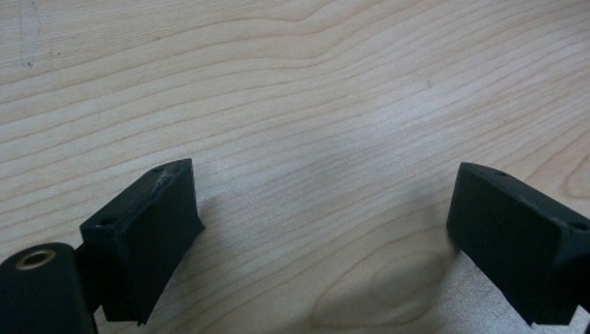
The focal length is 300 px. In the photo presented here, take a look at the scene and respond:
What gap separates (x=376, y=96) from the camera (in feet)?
0.399

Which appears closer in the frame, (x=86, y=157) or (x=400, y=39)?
(x=86, y=157)

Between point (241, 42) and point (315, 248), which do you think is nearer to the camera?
point (315, 248)

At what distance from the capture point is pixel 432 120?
11.7cm

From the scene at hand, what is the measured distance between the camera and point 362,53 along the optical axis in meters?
0.132

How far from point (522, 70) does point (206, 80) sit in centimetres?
13.5

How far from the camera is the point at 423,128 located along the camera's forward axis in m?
0.115

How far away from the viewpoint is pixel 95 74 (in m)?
0.125

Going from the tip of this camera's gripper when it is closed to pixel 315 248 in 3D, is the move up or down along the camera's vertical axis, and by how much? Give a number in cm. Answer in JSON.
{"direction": "down", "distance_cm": 1.9}

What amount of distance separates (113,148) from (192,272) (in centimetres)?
5.6

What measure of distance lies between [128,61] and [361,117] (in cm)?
10.1

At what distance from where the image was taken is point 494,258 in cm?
7.4

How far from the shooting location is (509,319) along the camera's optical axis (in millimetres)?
87

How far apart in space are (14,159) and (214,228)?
0.258 feet

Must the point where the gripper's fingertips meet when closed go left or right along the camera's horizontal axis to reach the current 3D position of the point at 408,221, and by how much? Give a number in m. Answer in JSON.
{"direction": "right", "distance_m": 0.027}

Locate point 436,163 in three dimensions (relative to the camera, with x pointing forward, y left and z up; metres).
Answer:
(0.109, -0.052, 0.001)

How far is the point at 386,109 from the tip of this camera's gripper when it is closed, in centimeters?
4.0

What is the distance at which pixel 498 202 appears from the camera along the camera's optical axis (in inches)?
2.84

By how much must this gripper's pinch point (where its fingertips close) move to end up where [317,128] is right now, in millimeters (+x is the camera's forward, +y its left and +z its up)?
(2, 1, 21)

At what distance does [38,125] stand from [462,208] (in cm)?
15.0

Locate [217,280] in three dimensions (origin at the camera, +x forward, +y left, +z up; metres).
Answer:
(0.091, 0.023, -0.034)

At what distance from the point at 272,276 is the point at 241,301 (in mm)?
11

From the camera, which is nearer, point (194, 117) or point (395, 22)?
point (194, 117)

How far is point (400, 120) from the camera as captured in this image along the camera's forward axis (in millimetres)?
117

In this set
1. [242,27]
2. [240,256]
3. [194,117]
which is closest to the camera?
[240,256]

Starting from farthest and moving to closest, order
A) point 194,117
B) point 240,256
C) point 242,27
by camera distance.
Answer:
point 242,27 > point 194,117 > point 240,256

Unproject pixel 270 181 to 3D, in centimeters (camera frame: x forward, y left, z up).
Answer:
(10.5, 0.8, -0.5)
